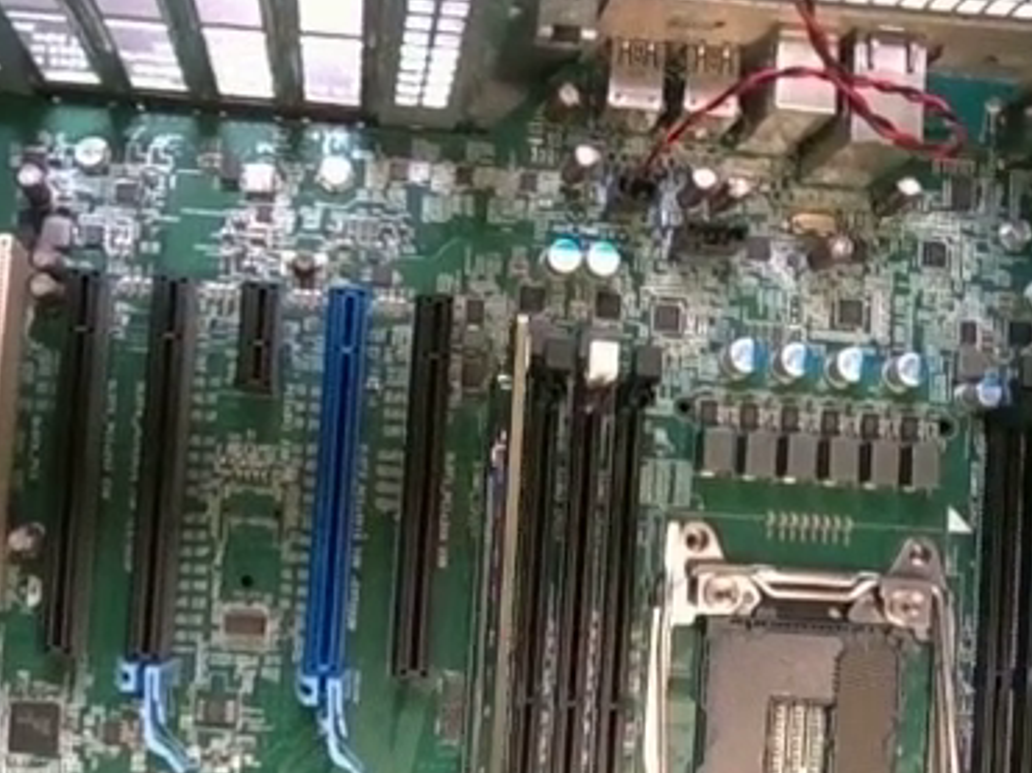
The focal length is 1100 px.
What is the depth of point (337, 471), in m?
0.25
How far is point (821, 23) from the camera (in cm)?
23.9
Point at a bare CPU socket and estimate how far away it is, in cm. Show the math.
Location: (799, 741)
Opposite edges: (706, 739), (895, 748)
Size in pixels = √((895 - 706)² + (748 - 739)²) = 189 px
Actual size ≈ 4.7 cm
Distance from the camera = focal length · actual size / size in pixels = 1100 · 4.7 / 189 = 27.4 cm
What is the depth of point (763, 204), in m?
0.27
